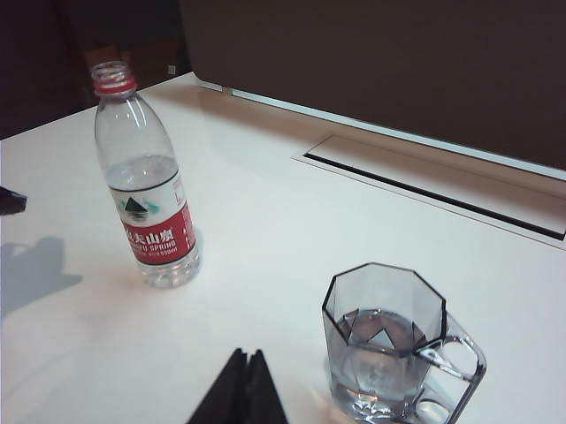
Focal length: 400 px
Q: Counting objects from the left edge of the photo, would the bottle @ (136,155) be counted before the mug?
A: yes
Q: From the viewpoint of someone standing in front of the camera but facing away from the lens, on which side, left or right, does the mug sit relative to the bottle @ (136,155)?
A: right
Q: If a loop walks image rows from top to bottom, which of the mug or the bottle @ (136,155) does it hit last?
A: the mug
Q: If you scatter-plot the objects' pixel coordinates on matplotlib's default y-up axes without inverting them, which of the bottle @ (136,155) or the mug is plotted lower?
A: the bottle
